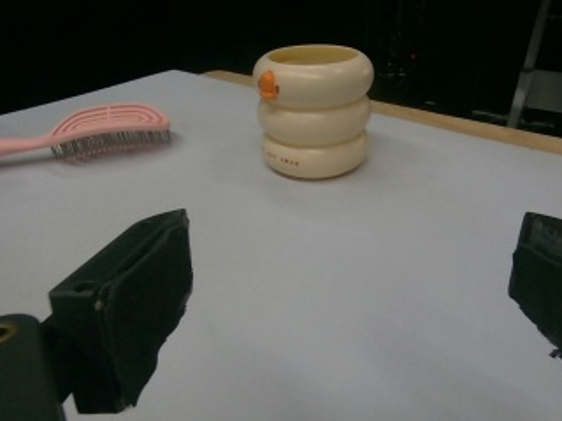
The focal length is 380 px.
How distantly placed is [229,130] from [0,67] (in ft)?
3.012

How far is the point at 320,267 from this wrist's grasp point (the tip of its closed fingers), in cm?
13.8

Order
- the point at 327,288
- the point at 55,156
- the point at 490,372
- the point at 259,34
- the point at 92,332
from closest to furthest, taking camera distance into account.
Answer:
the point at 92,332, the point at 490,372, the point at 327,288, the point at 55,156, the point at 259,34

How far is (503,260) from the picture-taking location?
23.5 centimetres

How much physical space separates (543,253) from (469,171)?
290 mm

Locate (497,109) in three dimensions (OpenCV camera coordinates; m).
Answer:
(0.948, -0.442, 1.590)

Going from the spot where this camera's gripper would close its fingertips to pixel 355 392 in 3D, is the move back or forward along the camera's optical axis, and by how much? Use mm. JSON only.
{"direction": "forward", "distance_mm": 63}

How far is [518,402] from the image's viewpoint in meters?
0.162

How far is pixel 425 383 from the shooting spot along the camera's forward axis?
0.572ft

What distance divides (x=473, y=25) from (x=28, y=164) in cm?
167.7

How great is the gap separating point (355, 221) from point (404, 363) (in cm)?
12.0

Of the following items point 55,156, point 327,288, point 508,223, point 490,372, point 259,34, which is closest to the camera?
point 490,372

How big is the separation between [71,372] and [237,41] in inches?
64.96

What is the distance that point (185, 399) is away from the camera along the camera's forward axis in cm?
18.1

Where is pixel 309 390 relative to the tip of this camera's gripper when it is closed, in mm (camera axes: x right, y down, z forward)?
(-4, 78, 67)

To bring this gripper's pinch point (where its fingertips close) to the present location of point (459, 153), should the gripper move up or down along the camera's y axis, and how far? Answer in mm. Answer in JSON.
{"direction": "up", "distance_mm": 63}

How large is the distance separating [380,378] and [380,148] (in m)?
0.260

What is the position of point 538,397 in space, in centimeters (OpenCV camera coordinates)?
(11.6, 8.5, 16.3)

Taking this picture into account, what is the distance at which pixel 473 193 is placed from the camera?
30.4cm

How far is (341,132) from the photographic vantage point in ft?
1.027

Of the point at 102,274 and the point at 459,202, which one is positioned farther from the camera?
the point at 459,202

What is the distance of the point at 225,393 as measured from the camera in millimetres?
181

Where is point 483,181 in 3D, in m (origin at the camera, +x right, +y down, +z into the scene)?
(0.177, -0.025, 0.318)

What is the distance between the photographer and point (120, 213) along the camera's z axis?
0.319 meters

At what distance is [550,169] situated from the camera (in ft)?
1.071

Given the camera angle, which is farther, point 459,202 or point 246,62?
point 246,62

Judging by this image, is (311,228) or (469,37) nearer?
(311,228)
